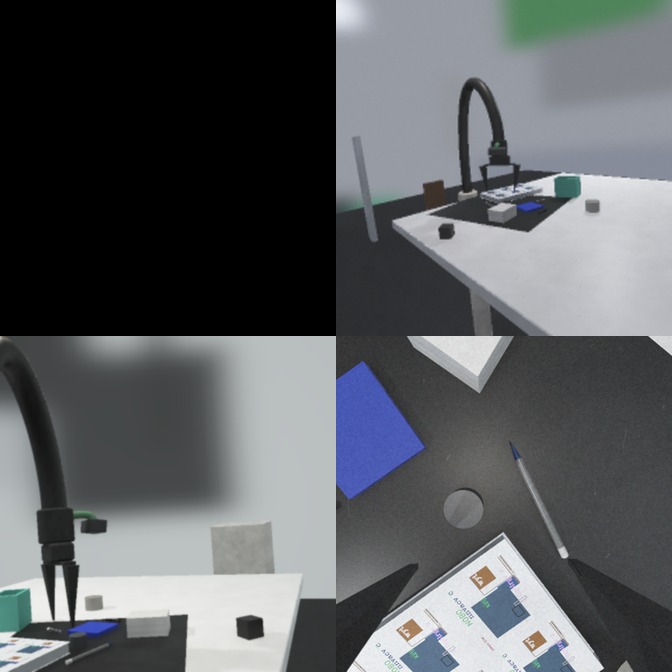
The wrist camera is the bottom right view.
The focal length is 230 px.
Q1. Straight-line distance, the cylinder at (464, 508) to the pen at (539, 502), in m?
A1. approx. 0.065 m

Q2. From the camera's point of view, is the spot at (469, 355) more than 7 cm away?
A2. yes

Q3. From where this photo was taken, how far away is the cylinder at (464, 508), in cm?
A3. approx. 18.4 cm

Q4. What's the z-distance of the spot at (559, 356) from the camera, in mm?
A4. approx. 190 mm

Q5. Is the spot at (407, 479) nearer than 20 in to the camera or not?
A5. yes

